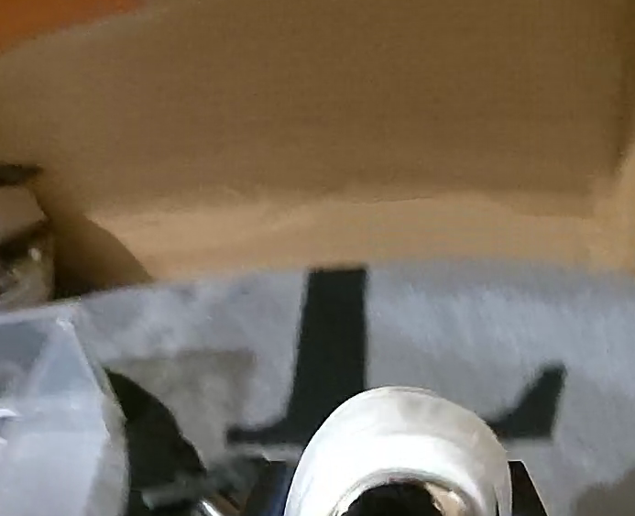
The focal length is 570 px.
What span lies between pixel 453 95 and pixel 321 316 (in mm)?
164

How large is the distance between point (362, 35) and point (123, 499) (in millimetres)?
295

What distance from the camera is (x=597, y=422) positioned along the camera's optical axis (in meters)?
0.237

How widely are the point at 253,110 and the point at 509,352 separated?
22.4 centimetres

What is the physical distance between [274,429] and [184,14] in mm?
264

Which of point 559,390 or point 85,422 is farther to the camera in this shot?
point 85,422

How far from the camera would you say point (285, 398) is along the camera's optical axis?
289 mm

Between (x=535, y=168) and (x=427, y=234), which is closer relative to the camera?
(x=535, y=168)

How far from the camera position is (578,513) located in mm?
198

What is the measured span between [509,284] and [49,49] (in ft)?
1.158

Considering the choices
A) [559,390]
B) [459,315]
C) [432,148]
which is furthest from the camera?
[432,148]

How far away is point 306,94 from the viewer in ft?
1.184

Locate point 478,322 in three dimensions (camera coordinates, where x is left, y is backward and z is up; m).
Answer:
(-0.090, -0.306, -0.035)

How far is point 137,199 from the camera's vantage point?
409 millimetres

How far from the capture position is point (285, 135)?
37.6cm

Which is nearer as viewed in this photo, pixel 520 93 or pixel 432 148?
pixel 520 93

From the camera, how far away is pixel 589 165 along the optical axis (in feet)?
1.155

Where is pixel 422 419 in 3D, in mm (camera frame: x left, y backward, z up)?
(-19, -98, -29)

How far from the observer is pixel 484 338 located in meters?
0.298

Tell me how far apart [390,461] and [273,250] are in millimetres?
335

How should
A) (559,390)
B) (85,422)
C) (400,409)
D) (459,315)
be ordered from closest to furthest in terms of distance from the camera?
(400,409)
(559,390)
(85,422)
(459,315)

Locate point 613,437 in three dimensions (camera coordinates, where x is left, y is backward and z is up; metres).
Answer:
(-0.137, -0.227, -0.081)

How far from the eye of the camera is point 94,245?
0.431 meters
